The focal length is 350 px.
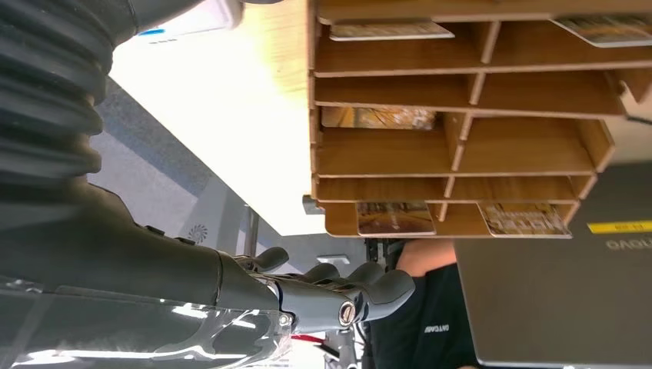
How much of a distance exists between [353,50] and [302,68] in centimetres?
10.8

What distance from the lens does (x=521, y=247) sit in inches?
15.83

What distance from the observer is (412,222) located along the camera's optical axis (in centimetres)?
29.2

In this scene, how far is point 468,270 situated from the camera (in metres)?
0.399

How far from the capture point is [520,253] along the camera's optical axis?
1.307 feet

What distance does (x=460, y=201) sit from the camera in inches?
11.90

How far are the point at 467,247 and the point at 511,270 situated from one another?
0.052m

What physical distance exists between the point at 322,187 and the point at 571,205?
8.59 inches

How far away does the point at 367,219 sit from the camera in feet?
0.985

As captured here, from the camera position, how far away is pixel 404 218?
295 mm

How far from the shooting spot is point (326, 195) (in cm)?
31.0

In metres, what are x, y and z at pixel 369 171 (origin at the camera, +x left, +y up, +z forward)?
(-0.038, 0.011, 0.288)

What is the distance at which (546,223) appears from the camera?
27.9cm

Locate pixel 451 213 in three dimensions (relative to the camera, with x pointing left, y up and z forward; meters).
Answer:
(-0.121, -0.028, 0.326)

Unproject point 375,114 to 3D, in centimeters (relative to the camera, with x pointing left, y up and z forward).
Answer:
(-4.4, 6.0, 29.7)
